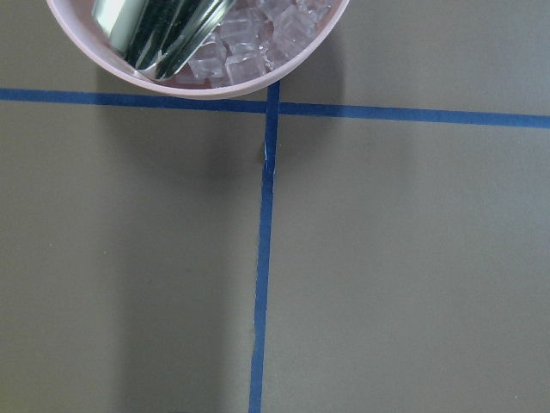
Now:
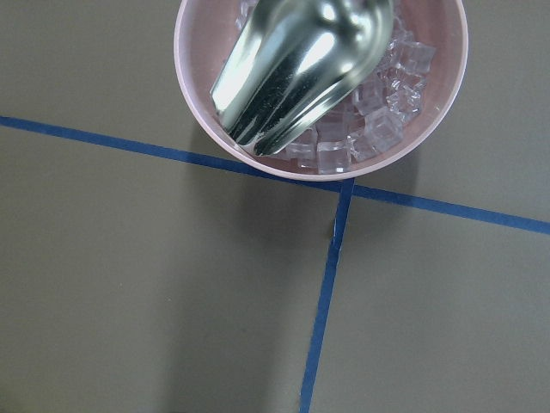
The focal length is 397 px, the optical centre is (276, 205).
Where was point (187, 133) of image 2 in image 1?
[91, 72]
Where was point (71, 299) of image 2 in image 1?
[1, 269]
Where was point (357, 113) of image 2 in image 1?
[267, 20]
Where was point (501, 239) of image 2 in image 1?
[436, 137]
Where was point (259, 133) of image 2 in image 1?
[158, 54]
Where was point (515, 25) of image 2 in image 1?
out of view
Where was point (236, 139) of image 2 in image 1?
[135, 65]
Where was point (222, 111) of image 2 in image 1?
[109, 32]
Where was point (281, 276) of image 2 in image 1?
[217, 210]
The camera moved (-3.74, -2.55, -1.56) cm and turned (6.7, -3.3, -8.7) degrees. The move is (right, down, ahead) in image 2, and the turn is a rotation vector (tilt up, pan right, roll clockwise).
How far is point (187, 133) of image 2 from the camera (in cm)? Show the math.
Match in image 1: (91, 72)
Lens distortion: small
With the camera's turn undone = (91, 72) rotated by (-6.7, 3.3, 8.7) degrees = (141, 101)
Shift in x = 141 - 187 = -46 px
Pixels from centre = 141 - 276 = -135 px
Depth = (focal length * move right - pixels from centre * move ahead) / shift = (397 * (-3.74) - (-135) * (-1.56)) / (-46) = (-1484.78 - 210.6) / (-46) = -1695.38 / (-46) = 36.9 cm
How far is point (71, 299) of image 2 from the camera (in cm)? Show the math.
Match in image 1: (1, 269)
Lens distortion: small
With the camera's turn undone = (1, 269) rotated by (-6.7, 3.3, 8.7) degrees = (19, 274)
Shift in x = 19 - 71 = -52 px
Pixels from centre = 19 - 276 = -257 px
Depth = (focal length * move right - pixels from centre * move ahead) / shift = (397 * (-3.74) - (-257) * (-1.56)) / (-52) = (-1484.78 - 400.92) / (-52) = -1885.7 / (-52) = 36.3 cm
